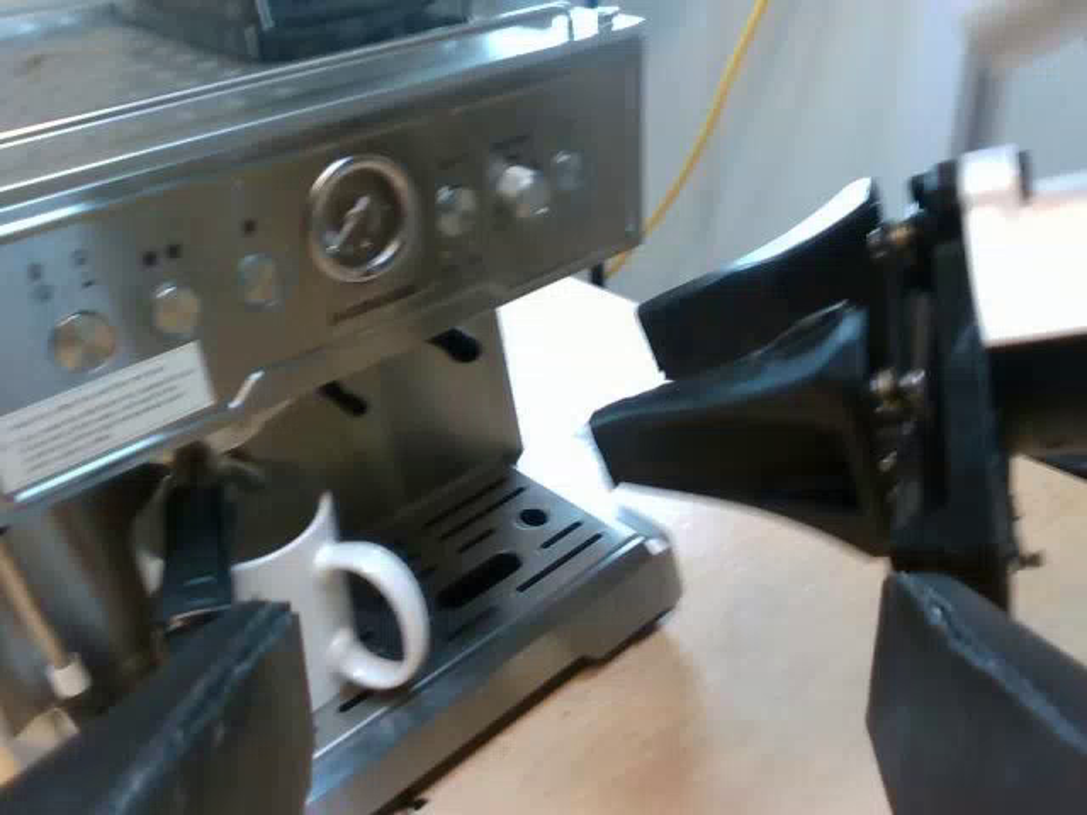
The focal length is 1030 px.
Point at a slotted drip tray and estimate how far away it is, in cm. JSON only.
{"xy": [537, 586], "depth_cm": 53.3}
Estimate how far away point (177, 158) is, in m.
0.31
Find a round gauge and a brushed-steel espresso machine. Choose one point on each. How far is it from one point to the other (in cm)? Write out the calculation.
Round gauge: pixel (364, 204), depth ≈ 36.7 cm
Brushed-steel espresso machine: pixel (262, 255), depth ≈ 34.2 cm
Offset across the image ≈ 3.7 cm
Depth offset = 36.7 - 34.2 = 2.5 cm
Straight-line distance = sqrt(offset across the image^2 + depth offset^2) = sqrt(3.7^2 + 2.5^2) = 4.5 cm
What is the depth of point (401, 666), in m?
0.46
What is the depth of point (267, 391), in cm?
36.4
